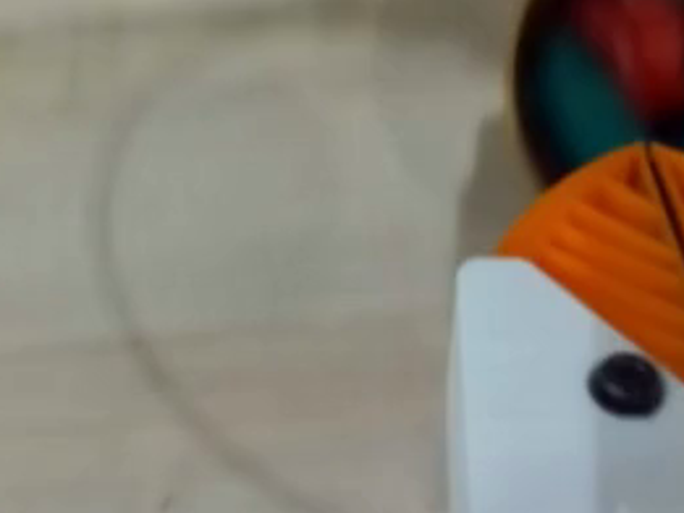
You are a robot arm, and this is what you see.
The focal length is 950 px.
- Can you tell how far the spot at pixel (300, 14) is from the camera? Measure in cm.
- Around 40.0cm
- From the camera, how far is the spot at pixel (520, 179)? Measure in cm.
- Around 39.3cm
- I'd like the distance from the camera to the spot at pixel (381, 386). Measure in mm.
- Around 412mm
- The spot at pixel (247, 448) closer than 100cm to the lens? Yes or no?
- Yes
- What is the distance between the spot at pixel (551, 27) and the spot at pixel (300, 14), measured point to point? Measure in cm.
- Around 11.8cm
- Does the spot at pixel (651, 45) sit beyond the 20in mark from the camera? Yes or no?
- No
